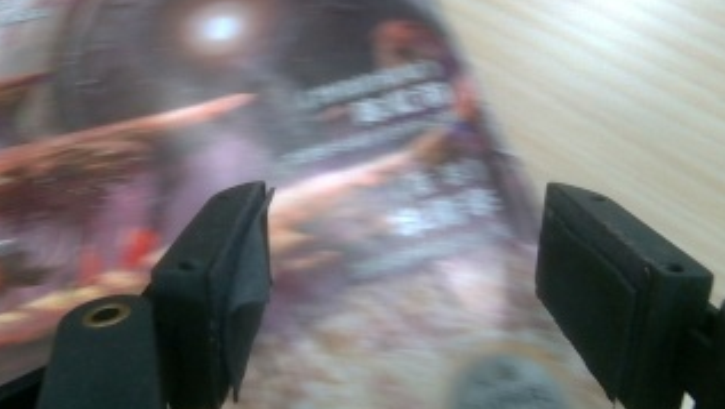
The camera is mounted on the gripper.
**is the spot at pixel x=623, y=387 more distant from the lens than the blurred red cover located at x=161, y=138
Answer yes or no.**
No.

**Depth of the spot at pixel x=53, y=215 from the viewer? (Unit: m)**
It's 0.125 m away.

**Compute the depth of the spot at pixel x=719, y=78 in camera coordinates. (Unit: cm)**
Maybe 14.8 cm.

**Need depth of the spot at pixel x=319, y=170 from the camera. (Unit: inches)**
5.1 in.

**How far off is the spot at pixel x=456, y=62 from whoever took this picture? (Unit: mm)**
Roughly 144 mm from the viewpoint.

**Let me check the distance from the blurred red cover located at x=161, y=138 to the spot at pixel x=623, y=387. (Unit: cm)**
Best guess: 11.9 cm.

